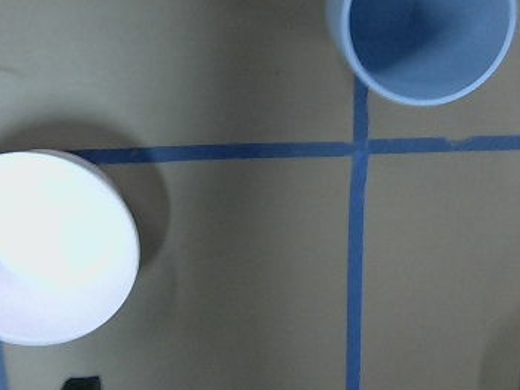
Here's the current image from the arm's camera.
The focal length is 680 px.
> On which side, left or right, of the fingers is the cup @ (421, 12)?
Right, that's it.
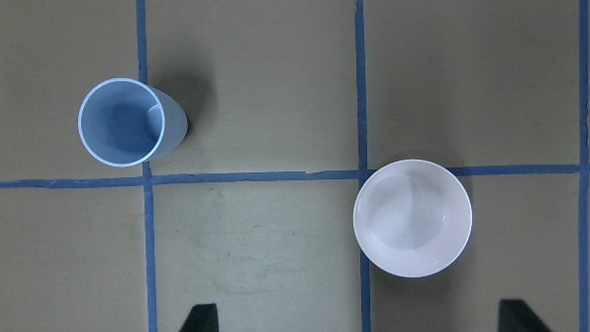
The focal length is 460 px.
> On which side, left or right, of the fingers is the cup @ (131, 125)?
Left, that's it.
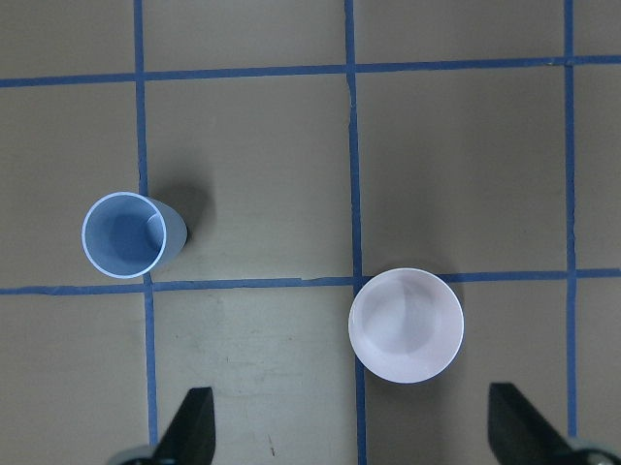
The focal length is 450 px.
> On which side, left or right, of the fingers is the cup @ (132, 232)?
Left, that's it.
